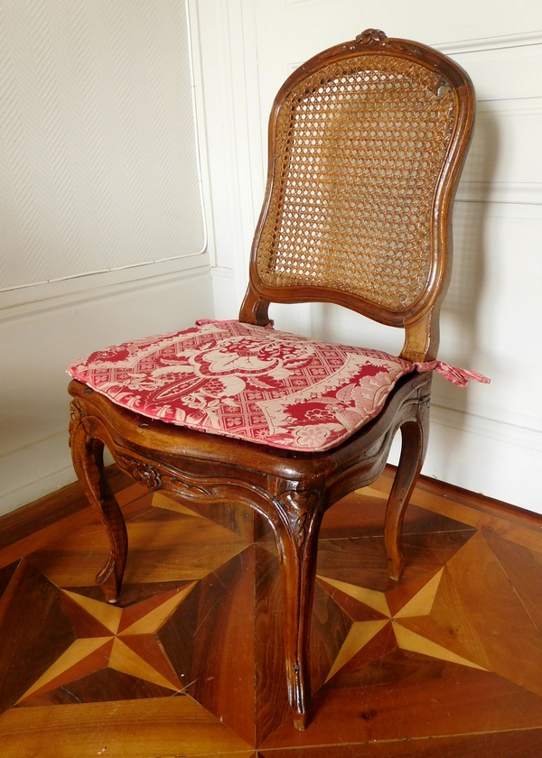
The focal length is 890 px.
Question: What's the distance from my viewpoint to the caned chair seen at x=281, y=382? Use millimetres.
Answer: 1406

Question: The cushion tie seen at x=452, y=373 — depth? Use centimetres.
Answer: 155.5

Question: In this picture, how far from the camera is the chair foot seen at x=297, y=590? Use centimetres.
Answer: 130.5

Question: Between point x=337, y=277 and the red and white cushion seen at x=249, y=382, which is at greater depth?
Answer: point x=337, y=277

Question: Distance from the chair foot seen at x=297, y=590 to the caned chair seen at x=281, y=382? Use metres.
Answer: 0.324

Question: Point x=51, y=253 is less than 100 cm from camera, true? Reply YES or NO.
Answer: NO

